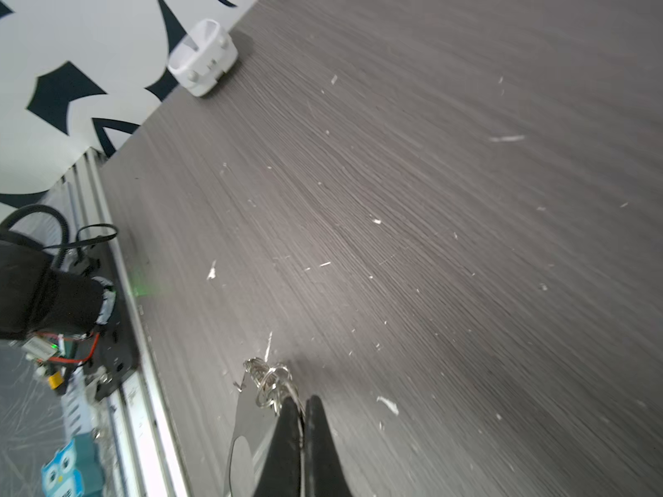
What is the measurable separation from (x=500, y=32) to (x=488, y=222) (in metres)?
0.18

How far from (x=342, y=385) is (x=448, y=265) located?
0.383 feet

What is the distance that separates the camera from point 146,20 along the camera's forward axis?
414 mm

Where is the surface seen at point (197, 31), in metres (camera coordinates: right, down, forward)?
(-0.195, -0.294, 0.386)

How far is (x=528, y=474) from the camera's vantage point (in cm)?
17.1

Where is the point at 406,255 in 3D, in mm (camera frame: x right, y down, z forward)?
(59, 6, 233)

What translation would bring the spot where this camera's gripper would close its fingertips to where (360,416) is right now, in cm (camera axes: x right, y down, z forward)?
(3.1, 6.2, 11.0)

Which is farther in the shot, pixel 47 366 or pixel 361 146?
pixel 47 366

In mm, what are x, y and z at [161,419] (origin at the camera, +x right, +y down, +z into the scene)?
(-163, 154, 247)

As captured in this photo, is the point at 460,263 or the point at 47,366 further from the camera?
the point at 47,366

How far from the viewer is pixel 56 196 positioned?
437 mm

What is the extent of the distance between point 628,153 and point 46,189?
766 mm

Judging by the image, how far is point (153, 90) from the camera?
47.4 cm

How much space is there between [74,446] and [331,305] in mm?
279

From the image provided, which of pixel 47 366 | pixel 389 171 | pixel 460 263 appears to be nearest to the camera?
pixel 460 263

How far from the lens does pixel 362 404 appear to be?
0.20 metres

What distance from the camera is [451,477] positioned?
0.18 meters

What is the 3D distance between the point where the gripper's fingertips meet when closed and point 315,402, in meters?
0.01

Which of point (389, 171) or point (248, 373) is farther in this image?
point (389, 171)

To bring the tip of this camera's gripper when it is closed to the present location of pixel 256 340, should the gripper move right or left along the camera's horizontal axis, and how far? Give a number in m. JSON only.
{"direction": "left", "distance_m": 0.058}

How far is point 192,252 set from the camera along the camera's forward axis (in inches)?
11.97

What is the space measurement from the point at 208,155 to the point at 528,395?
38.3cm

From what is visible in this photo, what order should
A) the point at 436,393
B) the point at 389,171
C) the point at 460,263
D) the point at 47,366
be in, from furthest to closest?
the point at 47,366 > the point at 389,171 > the point at 460,263 > the point at 436,393

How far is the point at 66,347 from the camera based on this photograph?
11.00 inches

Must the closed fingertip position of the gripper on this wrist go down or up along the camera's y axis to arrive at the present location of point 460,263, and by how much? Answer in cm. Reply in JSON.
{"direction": "up", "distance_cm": 4.1}

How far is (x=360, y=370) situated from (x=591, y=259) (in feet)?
0.55

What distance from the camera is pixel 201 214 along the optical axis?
31.9cm
